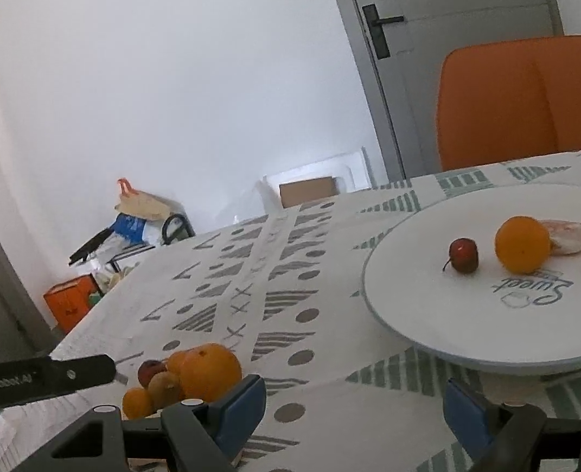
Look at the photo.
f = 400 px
Between the red cherry-like fruit at x=463, y=255 and the point at x=106, y=273, the one lying at greater depth is the point at x=106, y=273.
Relative to the camera, the white plate at x=449, y=319 sits at a depth of 22.9 cm.
Straight-line distance, the point at x=43, y=337 to the red cherry-like fruit at x=463, y=255: 301.9 cm.
The distance between the lens and the point at x=205, y=460 is 6.6 cm.
Judging by eye, the point at x=573, y=249 is 23.1 cm from the camera.
Of the point at x=294, y=164 and the point at x=299, y=224, the camera is farther from the point at x=294, y=164.
When the point at x=43, y=337 and the point at x=356, y=93 are compared by distance to the camera, the closer is the point at x=356, y=93.
